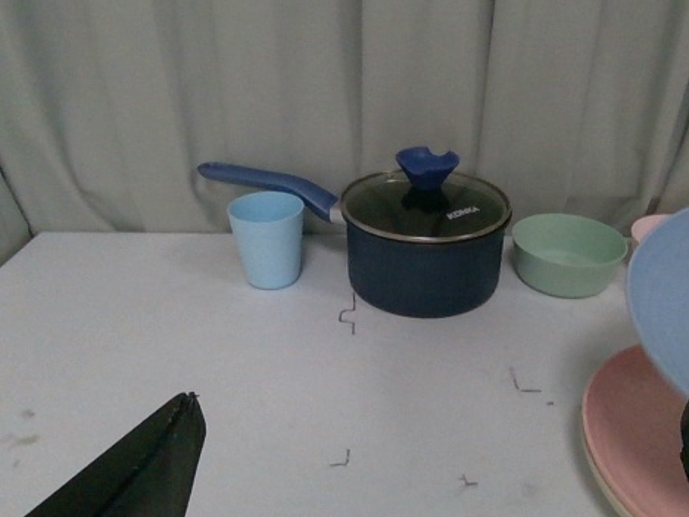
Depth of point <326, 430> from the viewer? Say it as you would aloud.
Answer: forty-four centimetres
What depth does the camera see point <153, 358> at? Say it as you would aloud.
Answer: fifty-three centimetres
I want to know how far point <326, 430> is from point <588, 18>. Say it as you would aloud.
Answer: forty-five centimetres
